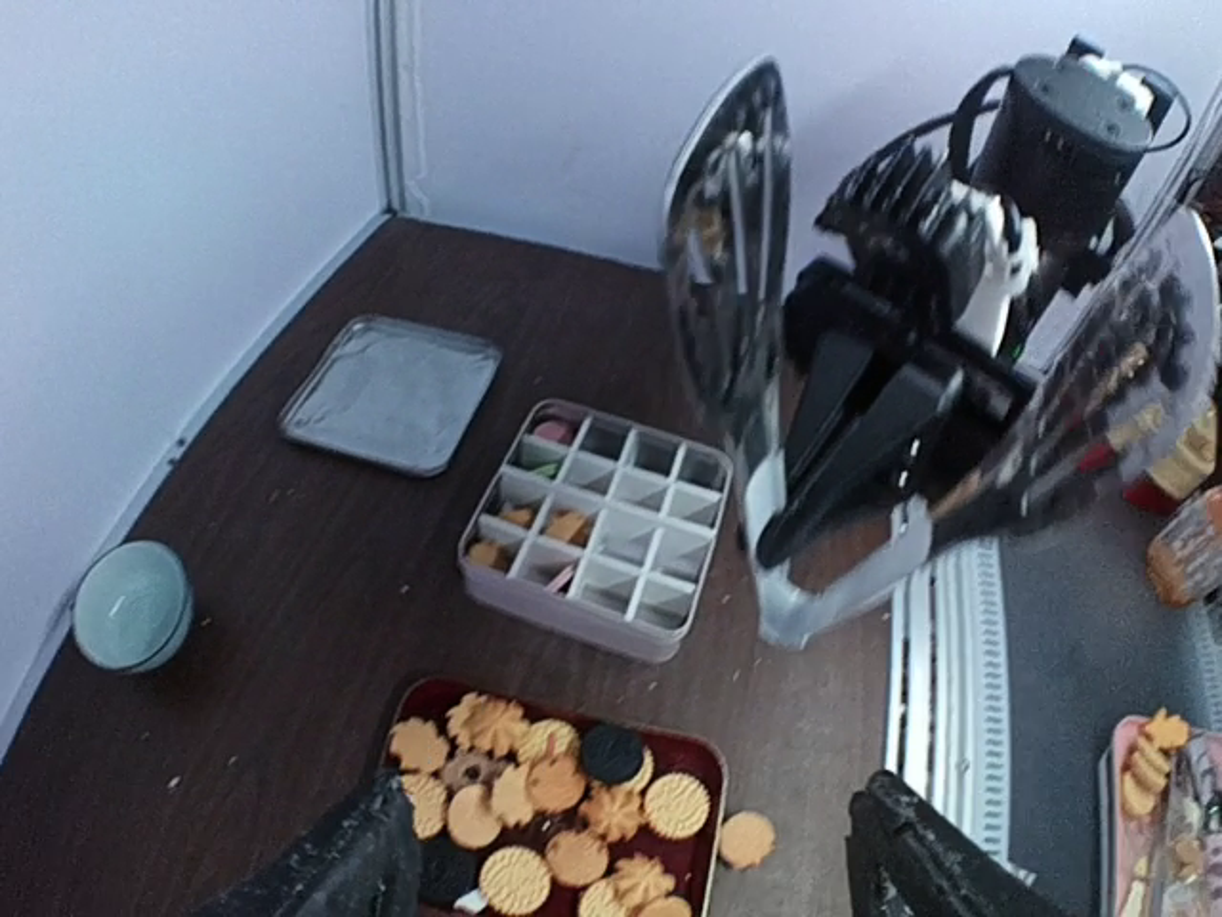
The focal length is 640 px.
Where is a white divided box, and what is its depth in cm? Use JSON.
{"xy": [652, 488], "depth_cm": 53.1}
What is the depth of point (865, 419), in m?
0.193
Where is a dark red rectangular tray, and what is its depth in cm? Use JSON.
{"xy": [676, 753], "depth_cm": 44.1}
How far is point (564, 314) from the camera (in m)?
0.730
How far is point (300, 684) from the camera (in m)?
0.438
